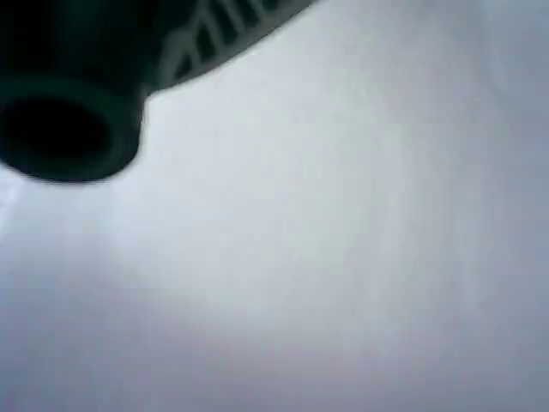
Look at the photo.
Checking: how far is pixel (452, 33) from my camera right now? ~140 millimetres
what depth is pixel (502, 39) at ~139 millimetres
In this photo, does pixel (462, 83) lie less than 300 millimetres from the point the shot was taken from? yes
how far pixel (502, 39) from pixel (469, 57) ~12 millimetres
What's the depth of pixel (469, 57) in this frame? ~143 millimetres
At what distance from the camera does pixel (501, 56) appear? ~143 millimetres
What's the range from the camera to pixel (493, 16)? ~136 millimetres
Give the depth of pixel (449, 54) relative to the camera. ~143 millimetres
